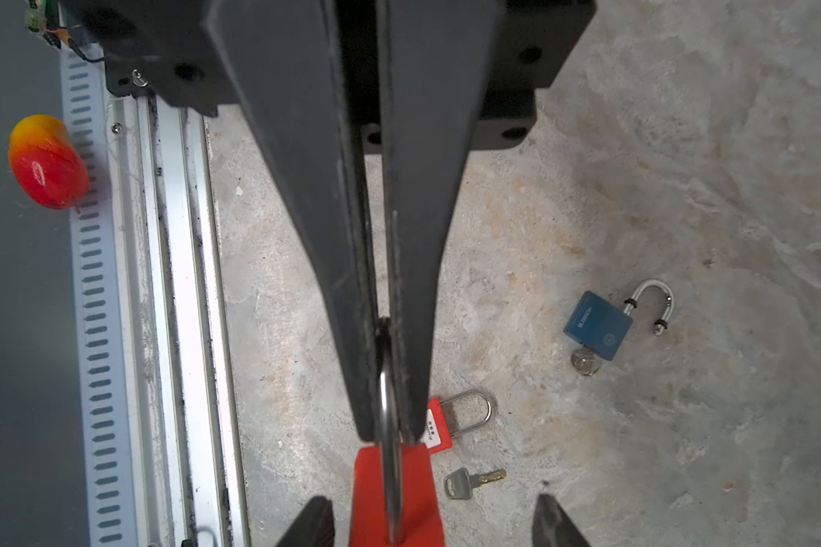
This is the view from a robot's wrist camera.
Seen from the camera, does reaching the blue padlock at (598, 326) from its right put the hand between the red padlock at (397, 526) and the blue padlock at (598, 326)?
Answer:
no
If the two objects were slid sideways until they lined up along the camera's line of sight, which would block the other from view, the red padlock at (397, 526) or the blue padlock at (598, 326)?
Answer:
the red padlock
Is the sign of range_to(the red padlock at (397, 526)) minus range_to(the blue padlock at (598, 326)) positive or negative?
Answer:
negative
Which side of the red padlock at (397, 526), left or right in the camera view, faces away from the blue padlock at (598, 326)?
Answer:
left
